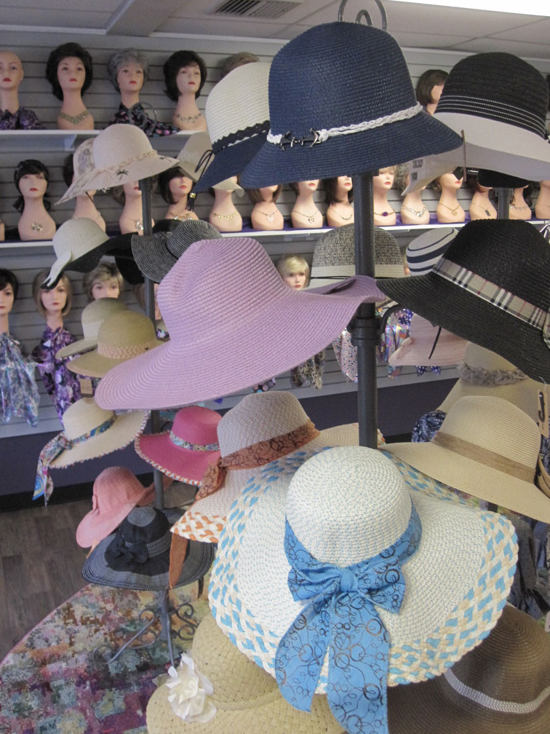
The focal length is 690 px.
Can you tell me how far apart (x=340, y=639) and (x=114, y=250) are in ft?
5.84

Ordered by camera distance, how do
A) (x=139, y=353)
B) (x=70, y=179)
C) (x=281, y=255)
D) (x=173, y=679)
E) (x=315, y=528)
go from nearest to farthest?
(x=315, y=528) < (x=173, y=679) < (x=139, y=353) < (x=70, y=179) < (x=281, y=255)

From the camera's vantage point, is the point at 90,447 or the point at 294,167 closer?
the point at 294,167

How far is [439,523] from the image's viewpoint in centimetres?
103

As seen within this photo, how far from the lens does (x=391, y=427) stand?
534cm

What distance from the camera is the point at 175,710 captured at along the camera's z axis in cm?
121

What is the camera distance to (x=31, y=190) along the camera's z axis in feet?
12.1

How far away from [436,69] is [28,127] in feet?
8.60

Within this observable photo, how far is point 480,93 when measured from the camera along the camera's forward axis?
137 centimetres

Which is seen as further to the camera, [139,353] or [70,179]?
[70,179]

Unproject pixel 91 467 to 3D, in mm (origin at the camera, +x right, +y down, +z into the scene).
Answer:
(-1159, 631, 4389)

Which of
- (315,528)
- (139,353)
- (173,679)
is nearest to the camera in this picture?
(315,528)

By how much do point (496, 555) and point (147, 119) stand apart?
338cm

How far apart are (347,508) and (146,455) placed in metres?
1.19

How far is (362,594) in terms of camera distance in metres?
0.92

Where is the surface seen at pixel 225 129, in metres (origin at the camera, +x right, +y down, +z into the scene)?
(-0.10, -0.49, 1.42)

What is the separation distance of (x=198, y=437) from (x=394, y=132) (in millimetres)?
1225

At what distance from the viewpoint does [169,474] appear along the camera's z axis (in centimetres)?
196

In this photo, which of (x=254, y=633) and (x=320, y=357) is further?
(x=320, y=357)

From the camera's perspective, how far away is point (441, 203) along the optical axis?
4.76 metres

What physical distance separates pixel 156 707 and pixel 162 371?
24.2 inches

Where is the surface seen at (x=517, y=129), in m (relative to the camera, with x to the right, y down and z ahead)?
(0.48, -0.47, 1.36)

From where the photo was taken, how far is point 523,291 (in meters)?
1.16
